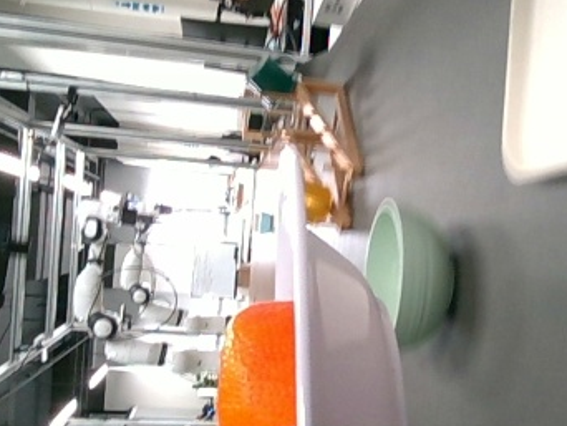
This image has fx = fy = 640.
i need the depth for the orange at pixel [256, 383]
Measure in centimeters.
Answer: It's roughly 20.8 centimeters from the lens.
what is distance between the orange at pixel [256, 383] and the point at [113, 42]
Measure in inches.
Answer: Roughly 54.5 inches.
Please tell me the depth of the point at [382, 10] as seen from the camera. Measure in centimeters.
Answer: Estimated at 90.4 centimeters.
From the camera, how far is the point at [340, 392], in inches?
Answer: 6.7 inches from the camera.
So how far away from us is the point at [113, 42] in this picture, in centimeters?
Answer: Around 147.4 centimeters.
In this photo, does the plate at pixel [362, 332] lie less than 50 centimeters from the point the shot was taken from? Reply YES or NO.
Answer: YES
